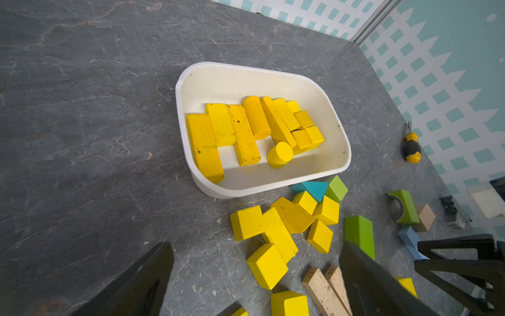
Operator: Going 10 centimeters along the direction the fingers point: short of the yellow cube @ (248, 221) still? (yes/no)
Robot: no
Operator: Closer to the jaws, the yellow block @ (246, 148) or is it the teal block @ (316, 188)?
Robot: yellow block
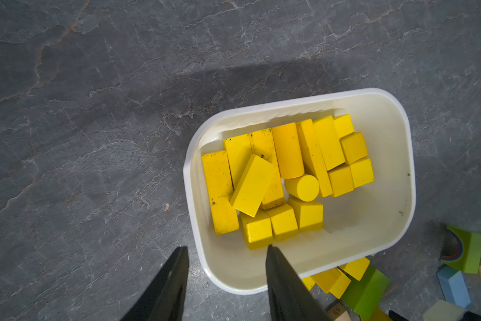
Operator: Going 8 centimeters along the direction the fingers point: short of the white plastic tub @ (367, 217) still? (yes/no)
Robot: yes
